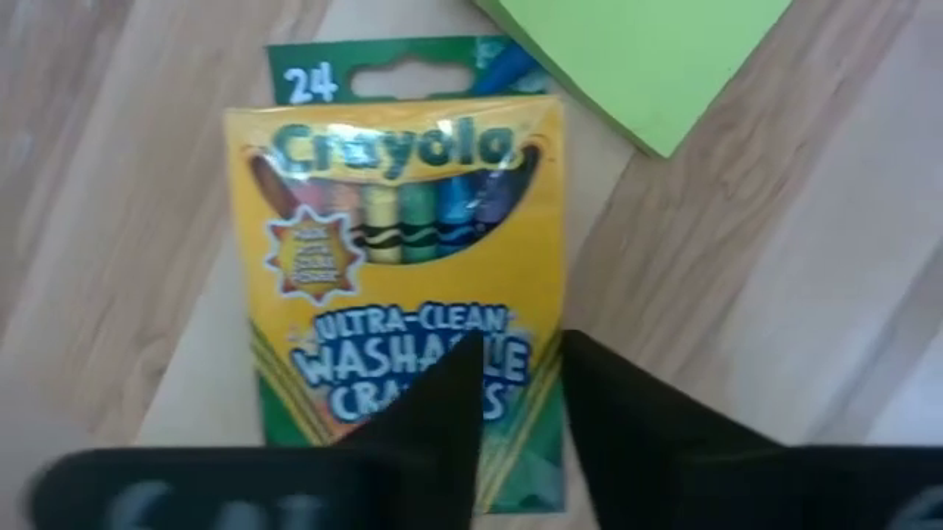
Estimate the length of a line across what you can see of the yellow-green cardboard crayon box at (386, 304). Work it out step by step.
Real size ≈ 6.7 cm
Opposite edges: (247, 308), (562, 301)
Size in the image = √((562 − 247)² + (308 − 301)²) = 315 px
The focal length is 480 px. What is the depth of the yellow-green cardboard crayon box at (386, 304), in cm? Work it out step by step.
Depth = focal length × real size / size in the image = 480 × 6.7 / 315 = 10.2 cm
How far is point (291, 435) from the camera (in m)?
0.105
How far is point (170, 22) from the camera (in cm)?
11.9
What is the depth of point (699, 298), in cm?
13.4
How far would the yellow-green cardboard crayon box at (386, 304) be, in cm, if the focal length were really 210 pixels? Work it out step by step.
Depth = focal length × real size / size in the image = 210 × 6.7 / 315 = 4.5 cm
